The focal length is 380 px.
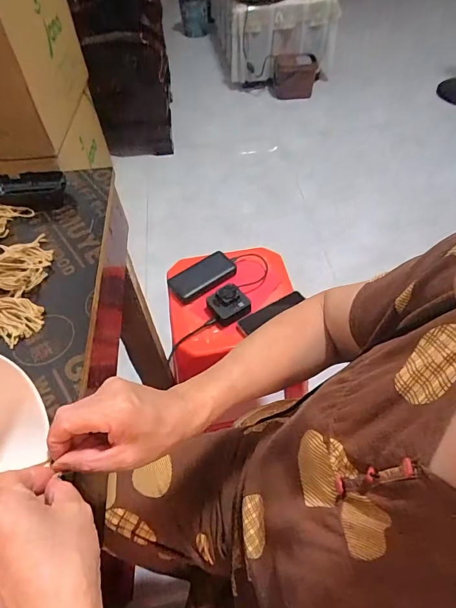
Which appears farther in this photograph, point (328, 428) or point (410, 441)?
point (328, 428)

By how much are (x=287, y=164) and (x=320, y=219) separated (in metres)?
0.387

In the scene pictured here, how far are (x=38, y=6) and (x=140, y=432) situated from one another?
132.8 cm

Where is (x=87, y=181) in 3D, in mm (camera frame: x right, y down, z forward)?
(-213, -186, 571)

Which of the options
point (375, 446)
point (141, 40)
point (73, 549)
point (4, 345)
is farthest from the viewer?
point (141, 40)

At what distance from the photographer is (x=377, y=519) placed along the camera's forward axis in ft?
0.781

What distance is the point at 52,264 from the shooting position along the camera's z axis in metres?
0.465

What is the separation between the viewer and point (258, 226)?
2019 millimetres

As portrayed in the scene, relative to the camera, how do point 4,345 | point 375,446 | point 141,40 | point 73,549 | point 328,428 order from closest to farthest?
point 73,549, point 375,446, point 328,428, point 4,345, point 141,40

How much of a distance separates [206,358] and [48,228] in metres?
0.404

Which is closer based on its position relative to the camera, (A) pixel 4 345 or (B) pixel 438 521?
(B) pixel 438 521

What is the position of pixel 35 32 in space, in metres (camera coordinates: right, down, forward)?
(-0.602, -0.851, 1.182)

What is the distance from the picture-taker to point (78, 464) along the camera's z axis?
30.2 centimetres

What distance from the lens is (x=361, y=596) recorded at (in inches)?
8.53

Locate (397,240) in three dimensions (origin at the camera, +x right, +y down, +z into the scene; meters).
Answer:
(0.856, -0.322, 1.906)

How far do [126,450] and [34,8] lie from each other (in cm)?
132.8

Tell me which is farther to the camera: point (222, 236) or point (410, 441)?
point (222, 236)

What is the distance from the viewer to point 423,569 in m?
0.194

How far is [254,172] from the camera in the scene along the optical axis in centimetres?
209.8

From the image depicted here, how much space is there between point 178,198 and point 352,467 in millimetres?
1723

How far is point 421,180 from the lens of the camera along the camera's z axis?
220.7 cm

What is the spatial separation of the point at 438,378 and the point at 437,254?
0.395ft

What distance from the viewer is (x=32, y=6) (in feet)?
3.522
